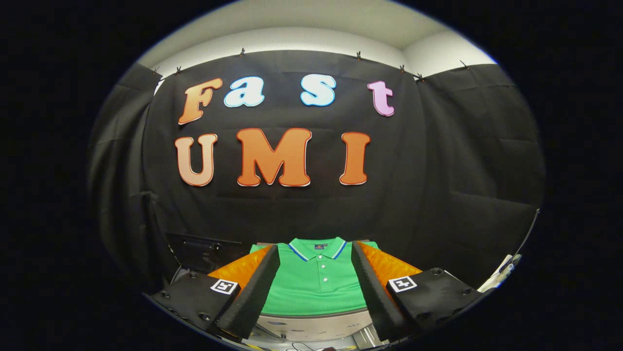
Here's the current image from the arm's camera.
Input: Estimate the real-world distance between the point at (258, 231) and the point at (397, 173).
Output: 83.8 centimetres
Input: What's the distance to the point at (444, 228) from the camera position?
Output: 77.2 centimetres
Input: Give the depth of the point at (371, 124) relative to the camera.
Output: 77.0 centimetres
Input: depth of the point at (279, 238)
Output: 70.2 centimetres
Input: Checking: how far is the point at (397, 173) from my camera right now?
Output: 83.4 centimetres
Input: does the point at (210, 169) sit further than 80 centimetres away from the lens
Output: no
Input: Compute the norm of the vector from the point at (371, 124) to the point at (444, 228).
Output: 96.6 centimetres
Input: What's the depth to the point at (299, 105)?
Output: 66.7 centimetres
